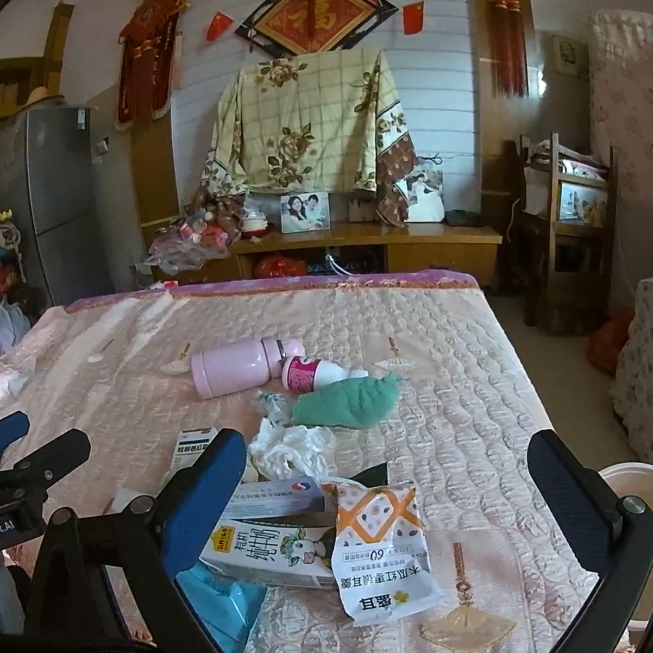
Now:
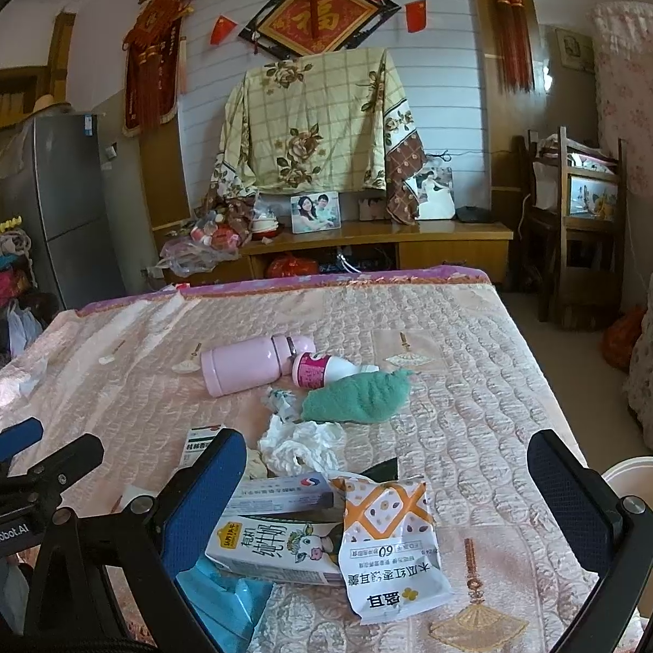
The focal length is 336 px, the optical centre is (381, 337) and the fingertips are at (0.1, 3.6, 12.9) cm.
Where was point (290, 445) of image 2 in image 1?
[281, 449]
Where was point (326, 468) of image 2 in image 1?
[316, 472]
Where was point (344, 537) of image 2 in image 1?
[336, 541]
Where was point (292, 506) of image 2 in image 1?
[284, 510]
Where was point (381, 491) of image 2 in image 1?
[372, 496]
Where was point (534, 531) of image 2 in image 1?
[521, 535]
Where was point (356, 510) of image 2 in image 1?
[348, 515]
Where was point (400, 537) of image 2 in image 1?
[391, 541]
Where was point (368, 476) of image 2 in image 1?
[359, 480]
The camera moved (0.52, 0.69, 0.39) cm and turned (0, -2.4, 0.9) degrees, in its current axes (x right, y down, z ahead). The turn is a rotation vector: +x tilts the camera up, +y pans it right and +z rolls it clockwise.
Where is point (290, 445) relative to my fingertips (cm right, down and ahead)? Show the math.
Match in image 1: (281, 449)
Lens distortion: small
Without the rotation = (281, 449) rotated by (0, 2.4, -0.9) degrees = (298, 449)
Shift in x = 298 - 290 = 8 px, too small to triangulate
Depth ≈ 32.9 cm
Right of the camera ≈ -9.5 cm
Down from the camera ≈ 11.2 cm
Offset = (right, down, depth) - fingertips = (-9.5, 11.2, 32.9) - (0.1, 3.6, 12.9) = (-9.6, 7.6, 20.0) cm
Between the fingers? no
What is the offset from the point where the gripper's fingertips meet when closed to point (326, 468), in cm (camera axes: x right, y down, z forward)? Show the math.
Match in image 1: (316, 472)
Lens distortion: small
Without the rotation = (316, 472) rotated by (0, 2.4, -0.9) degrees = (333, 472)
Shift in x = 333 - 326 = 7 px, too small to triangulate
Depth ≈ 32.3 cm
Right of the camera ≈ -5.7 cm
Down from the camera ≈ 13.4 cm
Offset = (right, down, depth) - fingertips = (-5.7, 13.4, 32.3) - (0.1, 3.6, 12.9) = (-5.8, 9.8, 19.4) cm
Between the fingers? no
